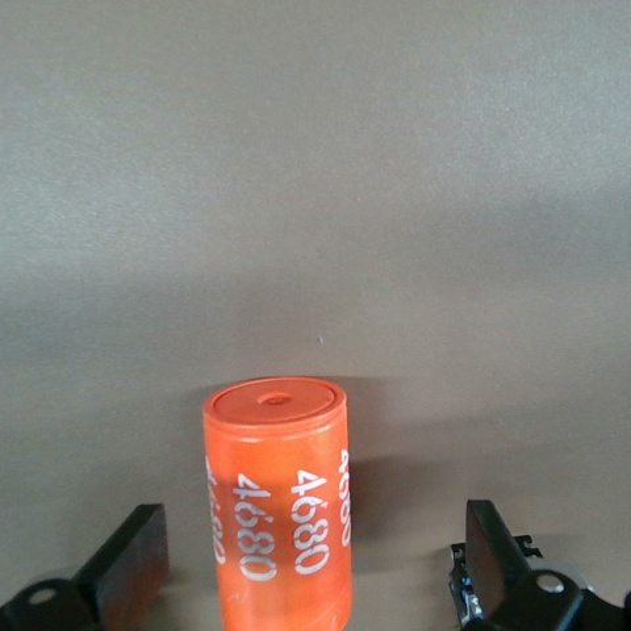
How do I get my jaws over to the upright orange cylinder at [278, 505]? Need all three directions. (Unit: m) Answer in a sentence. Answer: The displacement from the fingertips to the upright orange cylinder at [278, 505] in the end-effector frame is 0.011m left, 0.008m up and 0.012m back.
